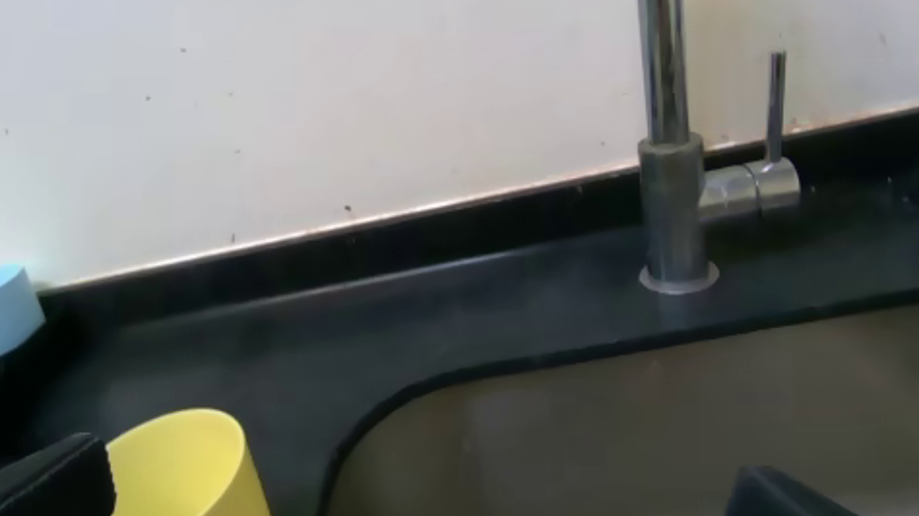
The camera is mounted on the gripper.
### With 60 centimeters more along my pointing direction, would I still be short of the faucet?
No

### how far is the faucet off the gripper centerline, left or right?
13.7 centimeters to the right

